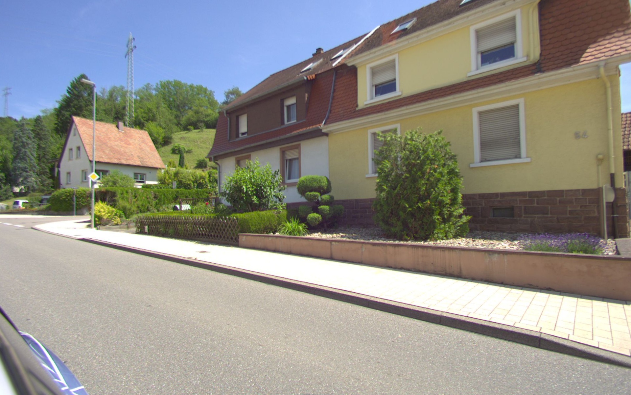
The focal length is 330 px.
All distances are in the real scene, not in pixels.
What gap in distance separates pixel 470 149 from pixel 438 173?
2.38m

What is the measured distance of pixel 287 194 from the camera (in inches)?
586

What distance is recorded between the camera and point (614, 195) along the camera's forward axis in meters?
6.53

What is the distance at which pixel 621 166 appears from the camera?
7.42 m

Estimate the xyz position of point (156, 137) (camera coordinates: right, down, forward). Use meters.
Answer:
(-30.10, -11.22, 63.96)

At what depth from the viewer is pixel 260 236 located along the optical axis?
922 cm

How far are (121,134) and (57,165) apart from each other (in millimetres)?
14590

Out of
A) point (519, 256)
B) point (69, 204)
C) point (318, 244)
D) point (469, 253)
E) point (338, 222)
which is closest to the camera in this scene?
point (519, 256)

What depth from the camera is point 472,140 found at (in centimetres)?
957

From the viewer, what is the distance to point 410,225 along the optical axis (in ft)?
26.4

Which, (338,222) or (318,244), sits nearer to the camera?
(318,244)

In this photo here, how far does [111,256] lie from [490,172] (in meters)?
11.1

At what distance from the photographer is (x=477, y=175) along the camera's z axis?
9472 millimetres

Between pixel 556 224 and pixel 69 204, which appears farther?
pixel 69 204

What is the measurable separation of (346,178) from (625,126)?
7.80 meters

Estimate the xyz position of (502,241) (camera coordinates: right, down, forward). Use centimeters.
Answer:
(424, 97, 726)

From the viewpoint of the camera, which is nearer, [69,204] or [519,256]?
[519,256]

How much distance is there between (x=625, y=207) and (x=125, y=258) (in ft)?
40.6

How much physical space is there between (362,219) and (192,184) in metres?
34.9

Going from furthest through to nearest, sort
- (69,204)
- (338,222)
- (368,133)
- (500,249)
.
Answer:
(69,204) > (338,222) > (368,133) > (500,249)

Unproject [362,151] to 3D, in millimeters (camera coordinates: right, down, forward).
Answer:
(1943, -1617, 12164)

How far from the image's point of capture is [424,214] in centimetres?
797

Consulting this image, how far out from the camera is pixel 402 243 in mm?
6519
